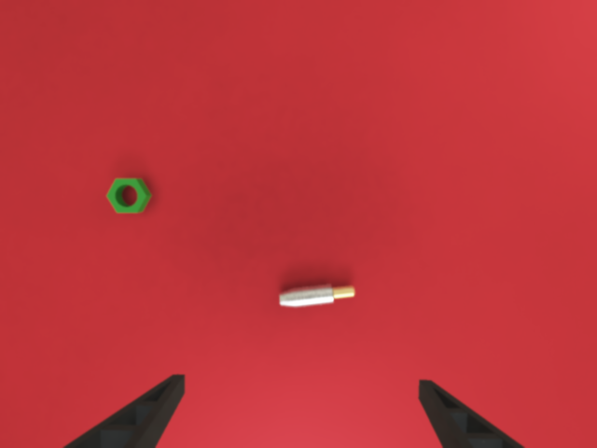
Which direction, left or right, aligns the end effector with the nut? For the nut, it's left.
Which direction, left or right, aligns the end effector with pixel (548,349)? For pixel (548,349), it's right.
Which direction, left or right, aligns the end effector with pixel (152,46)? For pixel (152,46), it's left.
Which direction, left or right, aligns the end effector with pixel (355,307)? For pixel (355,307), it's right.
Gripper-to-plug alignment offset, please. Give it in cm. Slide 0.6 cm right and 1.3 cm up.
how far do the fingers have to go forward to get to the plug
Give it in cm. 7.1 cm forward.
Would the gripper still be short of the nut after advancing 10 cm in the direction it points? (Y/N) N
